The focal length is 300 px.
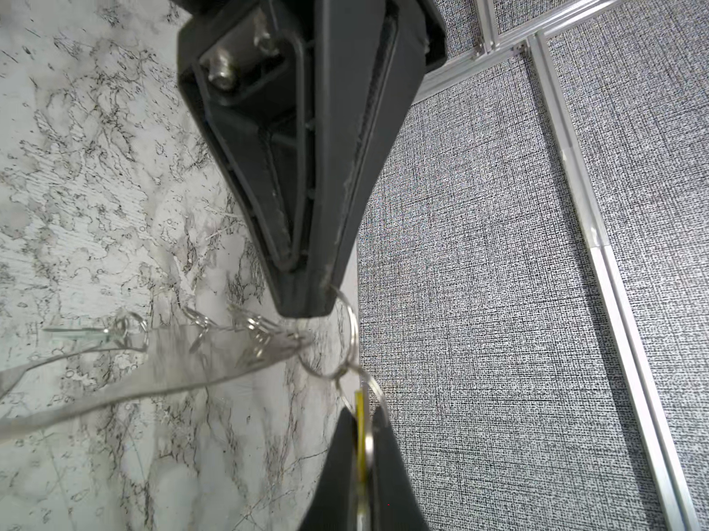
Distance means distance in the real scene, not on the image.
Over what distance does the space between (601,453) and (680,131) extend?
510mm

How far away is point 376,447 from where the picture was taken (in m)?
0.076

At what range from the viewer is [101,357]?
287mm

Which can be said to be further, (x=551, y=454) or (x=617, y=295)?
(x=551, y=454)

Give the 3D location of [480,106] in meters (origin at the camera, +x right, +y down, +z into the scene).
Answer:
(0.304, -0.360, 0.691)

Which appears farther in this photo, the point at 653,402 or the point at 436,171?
the point at 436,171

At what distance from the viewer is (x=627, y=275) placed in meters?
0.466

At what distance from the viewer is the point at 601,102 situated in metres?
0.540

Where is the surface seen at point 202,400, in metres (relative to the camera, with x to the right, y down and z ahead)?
(-0.174, 0.145, 0.356)

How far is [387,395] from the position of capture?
2.123 feet

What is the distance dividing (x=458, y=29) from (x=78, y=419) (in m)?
0.885

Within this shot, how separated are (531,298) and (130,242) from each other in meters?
0.614

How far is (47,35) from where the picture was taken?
0.289 m

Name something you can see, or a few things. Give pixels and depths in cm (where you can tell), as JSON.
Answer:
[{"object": "pale teal tag", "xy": [76, 334], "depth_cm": 27.4}, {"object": "wire split ring", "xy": [354, 340]}]

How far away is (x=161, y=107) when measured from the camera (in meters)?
0.373

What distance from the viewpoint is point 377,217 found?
77.5 centimetres

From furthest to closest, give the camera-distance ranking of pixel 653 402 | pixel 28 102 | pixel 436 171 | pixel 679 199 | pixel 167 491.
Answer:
pixel 436 171 → pixel 679 199 → pixel 653 402 → pixel 167 491 → pixel 28 102

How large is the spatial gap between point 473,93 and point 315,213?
802 millimetres
